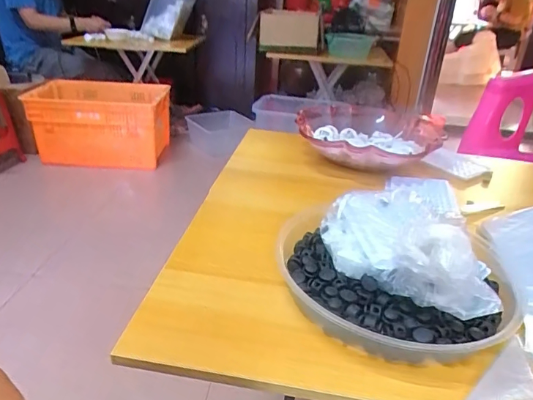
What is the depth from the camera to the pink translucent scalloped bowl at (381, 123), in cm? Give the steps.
Opposite edges: (295, 122), (445, 138)
Actual span across the view ≈ 27.9 cm
Apparent span = √((445 - 295)² + (138 - 122)²) = 151 px
Focal length ≈ 430 px
Distance = focal length × actual span / apparent span = 430 × 27.9 / 151 = 79.5 cm
